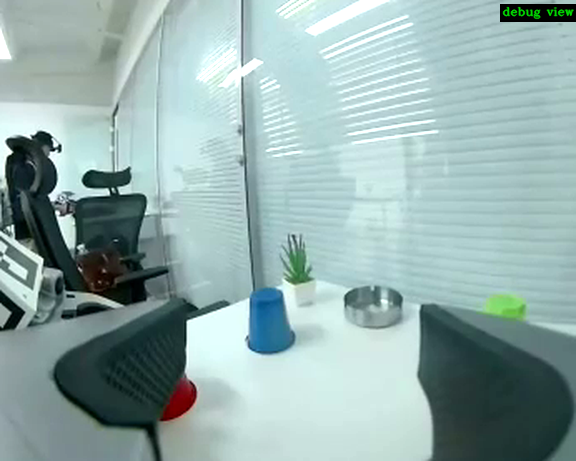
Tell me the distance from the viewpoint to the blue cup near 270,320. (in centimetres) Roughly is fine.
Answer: 34 centimetres
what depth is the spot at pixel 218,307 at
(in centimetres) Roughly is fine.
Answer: 72 centimetres
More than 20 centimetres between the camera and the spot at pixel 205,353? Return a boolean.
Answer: true
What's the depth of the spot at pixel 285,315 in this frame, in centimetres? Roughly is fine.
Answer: 35 centimetres
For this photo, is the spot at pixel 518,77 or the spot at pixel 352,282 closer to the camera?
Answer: the spot at pixel 518,77
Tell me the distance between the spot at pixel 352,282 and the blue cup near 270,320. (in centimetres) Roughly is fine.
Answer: 31 centimetres
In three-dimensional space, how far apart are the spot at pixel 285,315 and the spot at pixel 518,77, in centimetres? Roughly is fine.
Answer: 53 centimetres
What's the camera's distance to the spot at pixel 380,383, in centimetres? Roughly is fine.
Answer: 26 centimetres
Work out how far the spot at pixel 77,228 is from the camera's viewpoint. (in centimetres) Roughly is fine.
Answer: 137 centimetres
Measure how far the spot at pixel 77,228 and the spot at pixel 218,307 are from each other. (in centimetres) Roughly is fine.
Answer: 133 centimetres
